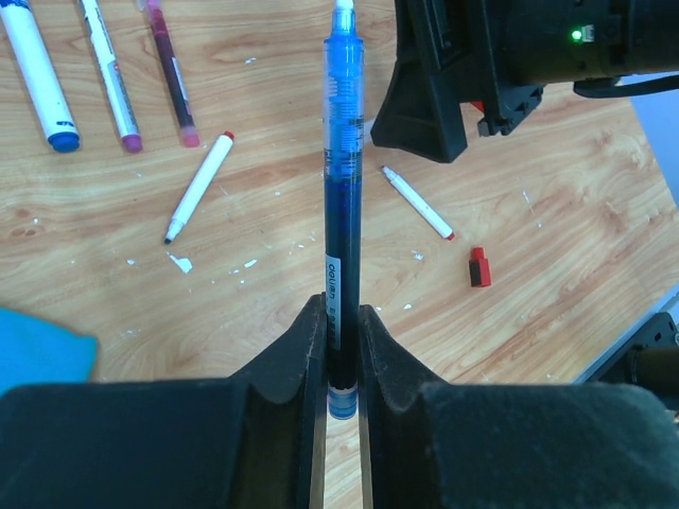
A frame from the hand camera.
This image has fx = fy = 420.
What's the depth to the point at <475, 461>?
approximately 3.0 centimeters
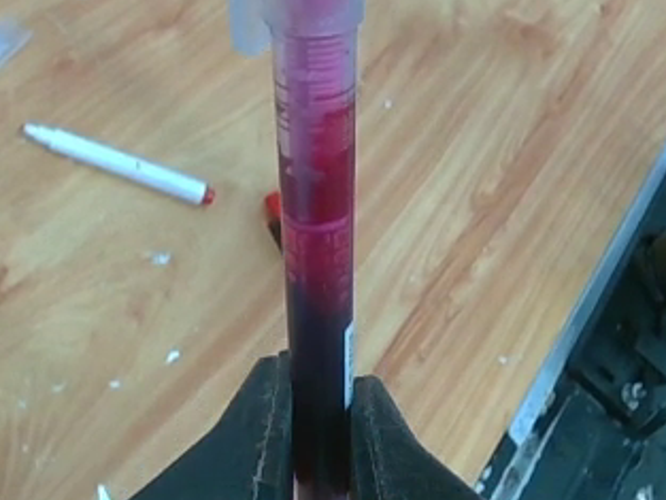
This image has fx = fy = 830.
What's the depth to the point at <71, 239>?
approximately 33.5 centimeters
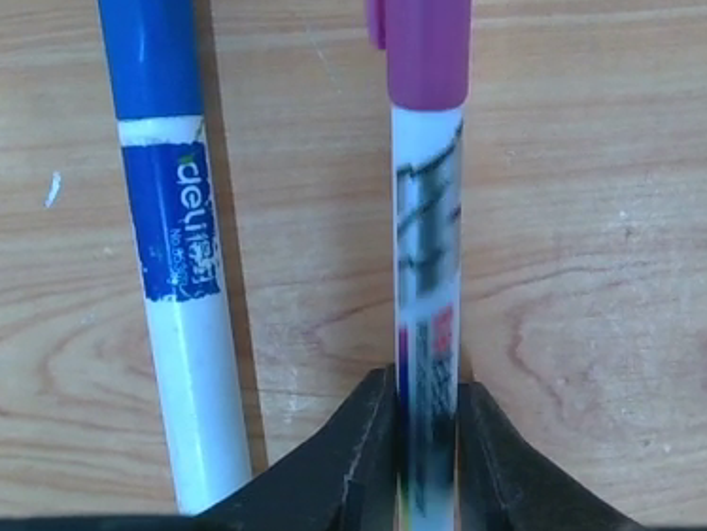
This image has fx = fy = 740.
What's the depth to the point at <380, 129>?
approximately 14.1 centimeters
